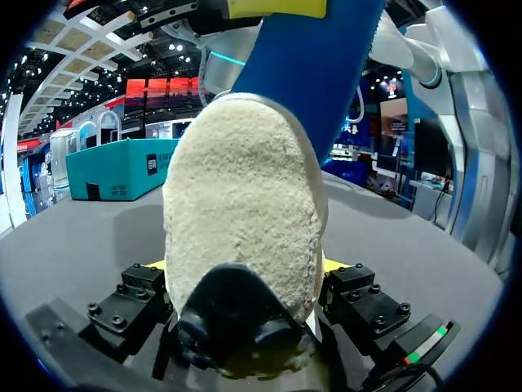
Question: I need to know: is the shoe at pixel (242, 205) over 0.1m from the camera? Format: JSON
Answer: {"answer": false}

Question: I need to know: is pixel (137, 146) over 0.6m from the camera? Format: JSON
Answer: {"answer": false}

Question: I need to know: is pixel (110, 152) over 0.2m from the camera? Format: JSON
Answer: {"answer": true}

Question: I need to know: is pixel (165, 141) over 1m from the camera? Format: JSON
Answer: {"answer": false}

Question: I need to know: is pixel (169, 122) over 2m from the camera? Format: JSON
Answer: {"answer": true}

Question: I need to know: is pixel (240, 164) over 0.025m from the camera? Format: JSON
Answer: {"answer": true}

